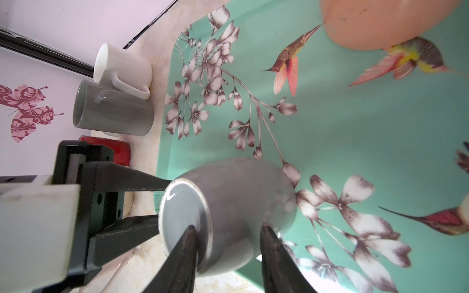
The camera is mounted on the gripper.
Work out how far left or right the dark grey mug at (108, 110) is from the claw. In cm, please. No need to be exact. left: 21 cm
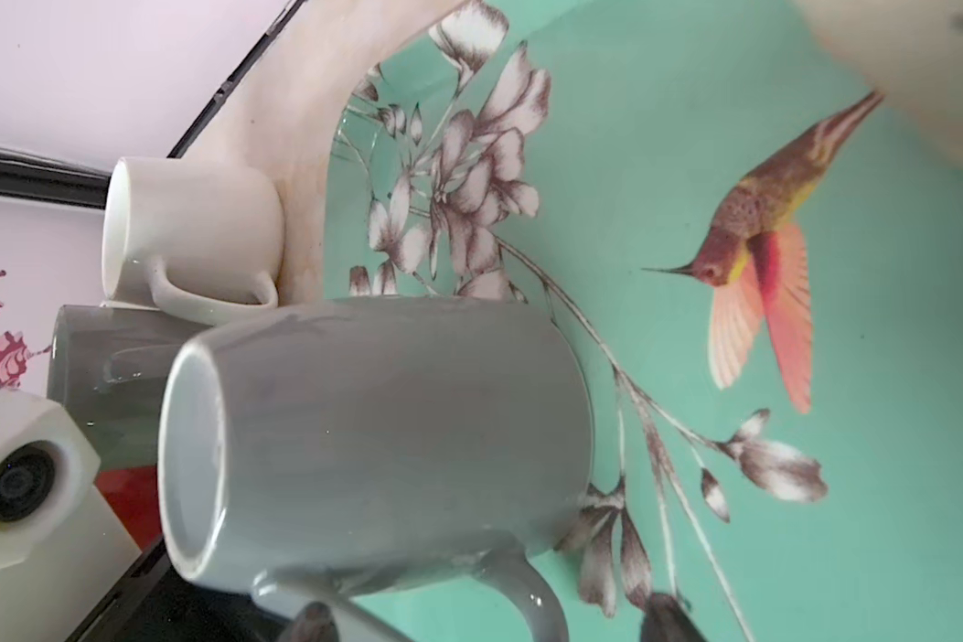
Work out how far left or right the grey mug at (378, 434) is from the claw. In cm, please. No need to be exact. left: 3 cm
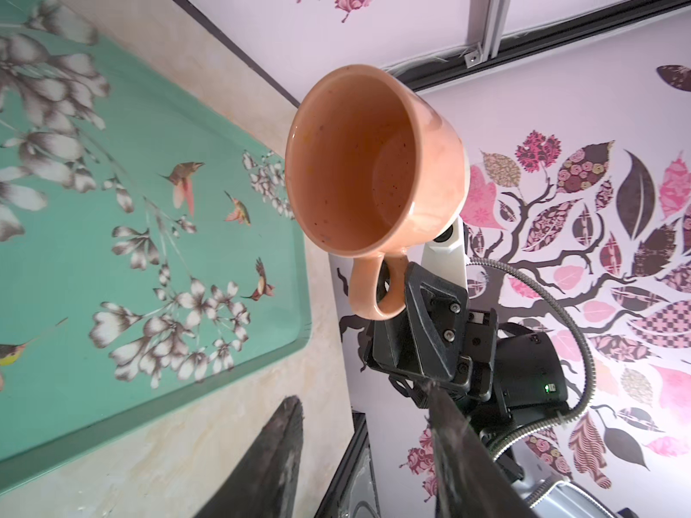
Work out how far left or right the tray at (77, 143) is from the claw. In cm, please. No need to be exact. left: 23 cm
